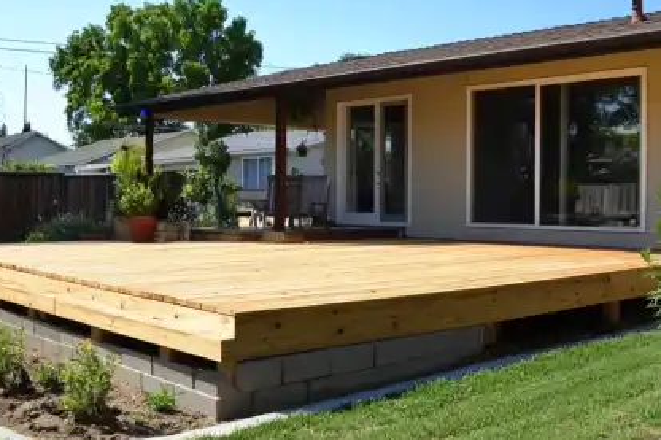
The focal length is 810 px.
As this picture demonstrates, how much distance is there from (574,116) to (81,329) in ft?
19.4

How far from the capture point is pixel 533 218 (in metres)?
9.52

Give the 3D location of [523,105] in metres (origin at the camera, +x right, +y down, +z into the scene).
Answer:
(2.28, -1.35, 9.59)

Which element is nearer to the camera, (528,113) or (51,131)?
(528,113)

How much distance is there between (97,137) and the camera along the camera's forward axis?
44.1 metres

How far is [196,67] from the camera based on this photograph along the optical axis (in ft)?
113

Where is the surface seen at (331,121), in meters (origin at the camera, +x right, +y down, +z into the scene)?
(0.01, -1.47, 12.04)

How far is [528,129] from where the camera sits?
31.3 feet

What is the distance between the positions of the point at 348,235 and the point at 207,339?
643cm

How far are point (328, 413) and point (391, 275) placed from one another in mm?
2028

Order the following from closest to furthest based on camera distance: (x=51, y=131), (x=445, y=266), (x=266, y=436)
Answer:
(x=266, y=436) → (x=445, y=266) → (x=51, y=131)

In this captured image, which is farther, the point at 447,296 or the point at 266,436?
the point at 447,296

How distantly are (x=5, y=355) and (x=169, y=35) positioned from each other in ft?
107

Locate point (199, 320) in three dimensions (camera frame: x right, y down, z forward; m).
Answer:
(-0.72, 0.55, 4.45)

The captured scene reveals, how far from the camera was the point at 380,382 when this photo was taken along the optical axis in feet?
15.4

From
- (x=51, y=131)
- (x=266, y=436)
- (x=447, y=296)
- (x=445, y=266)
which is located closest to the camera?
(x=266, y=436)

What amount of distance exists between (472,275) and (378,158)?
563cm

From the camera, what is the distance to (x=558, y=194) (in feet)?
30.6

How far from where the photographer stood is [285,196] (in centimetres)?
1054

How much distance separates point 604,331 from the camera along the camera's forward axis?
6.07 m

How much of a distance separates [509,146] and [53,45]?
3451cm

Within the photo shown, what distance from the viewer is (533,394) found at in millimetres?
4187

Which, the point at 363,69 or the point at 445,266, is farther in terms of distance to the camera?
the point at 363,69
